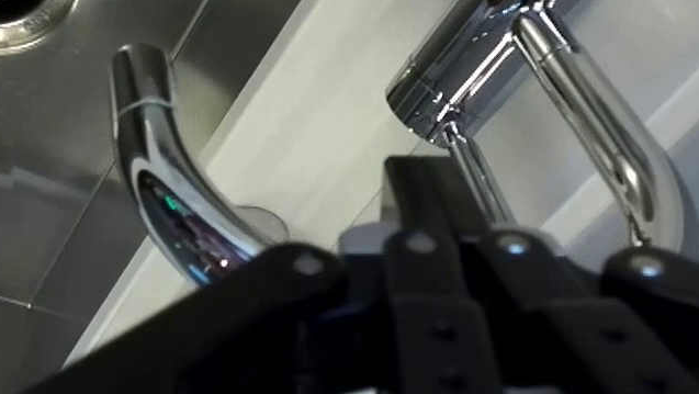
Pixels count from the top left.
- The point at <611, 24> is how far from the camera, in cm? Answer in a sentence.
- The distance from the camera to the point at <611, 24> is 33.1 centimeters.
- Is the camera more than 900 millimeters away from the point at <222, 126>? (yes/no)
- no
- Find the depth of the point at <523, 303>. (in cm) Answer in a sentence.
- Measured from the camera, the point at <523, 303> is 11.4 centimeters away.
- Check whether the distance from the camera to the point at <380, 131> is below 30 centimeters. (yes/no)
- no
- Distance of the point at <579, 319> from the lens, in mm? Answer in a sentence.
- Looking through the camera, the point at <579, 319> is about 105 millimeters away.
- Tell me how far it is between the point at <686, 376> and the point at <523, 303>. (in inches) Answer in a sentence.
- Taking depth into account, the point at <686, 376> and the point at <523, 303> are 0.9 inches apart.
